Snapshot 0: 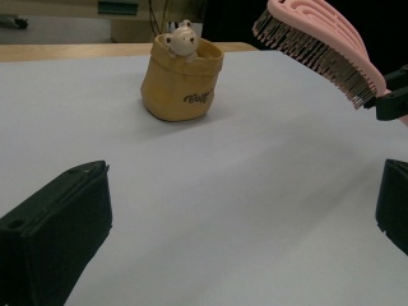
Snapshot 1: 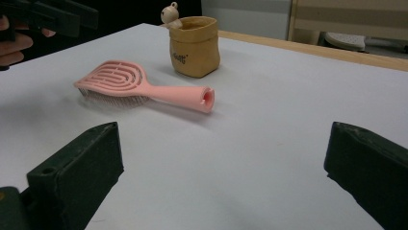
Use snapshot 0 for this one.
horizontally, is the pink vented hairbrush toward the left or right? Right
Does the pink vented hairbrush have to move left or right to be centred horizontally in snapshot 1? Right
